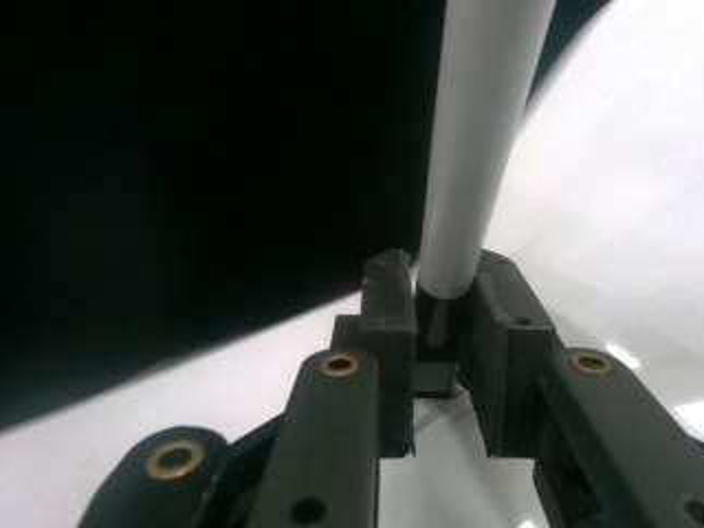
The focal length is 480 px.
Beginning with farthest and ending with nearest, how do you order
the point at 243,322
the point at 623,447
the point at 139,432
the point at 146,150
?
the point at 243,322 → the point at 139,432 → the point at 146,150 → the point at 623,447

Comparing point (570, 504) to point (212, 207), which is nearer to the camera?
point (570, 504)

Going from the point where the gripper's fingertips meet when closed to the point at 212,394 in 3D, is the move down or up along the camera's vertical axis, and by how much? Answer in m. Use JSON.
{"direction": "down", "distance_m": 0.079}

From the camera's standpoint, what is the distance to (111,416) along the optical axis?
31.4 centimetres

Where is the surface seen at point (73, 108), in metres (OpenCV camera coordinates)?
(-0.129, -0.072, 0.233)

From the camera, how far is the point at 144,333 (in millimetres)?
313

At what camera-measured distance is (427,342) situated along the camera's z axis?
9.4 cm

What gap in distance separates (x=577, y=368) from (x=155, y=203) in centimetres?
25.1

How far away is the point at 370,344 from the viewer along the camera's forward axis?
7.6 cm

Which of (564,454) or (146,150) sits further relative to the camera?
(146,150)

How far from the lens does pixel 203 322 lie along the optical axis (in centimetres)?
32.5

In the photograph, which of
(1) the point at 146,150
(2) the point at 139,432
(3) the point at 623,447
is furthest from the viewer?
(2) the point at 139,432

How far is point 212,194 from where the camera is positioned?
277 millimetres

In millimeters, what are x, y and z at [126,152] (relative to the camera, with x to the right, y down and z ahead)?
(-113, -56, 251)

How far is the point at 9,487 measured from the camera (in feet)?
0.916

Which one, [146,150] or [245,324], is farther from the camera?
[245,324]

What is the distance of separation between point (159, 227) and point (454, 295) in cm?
23.0

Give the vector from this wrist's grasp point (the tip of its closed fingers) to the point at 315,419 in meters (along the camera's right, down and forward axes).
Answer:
(-0.023, 0.013, -0.052)

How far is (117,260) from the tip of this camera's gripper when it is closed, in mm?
226

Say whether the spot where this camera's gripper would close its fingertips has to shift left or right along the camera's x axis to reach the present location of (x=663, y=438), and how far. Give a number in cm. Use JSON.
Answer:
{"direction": "right", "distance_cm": 1.7}

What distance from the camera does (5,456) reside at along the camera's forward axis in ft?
0.980

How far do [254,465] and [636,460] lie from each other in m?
0.046

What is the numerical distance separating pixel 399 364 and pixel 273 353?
0.921 feet

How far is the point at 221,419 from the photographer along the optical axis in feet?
0.978

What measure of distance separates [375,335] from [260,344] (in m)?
0.292

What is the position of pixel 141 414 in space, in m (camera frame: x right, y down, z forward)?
(-0.132, 0.095, 0.313)
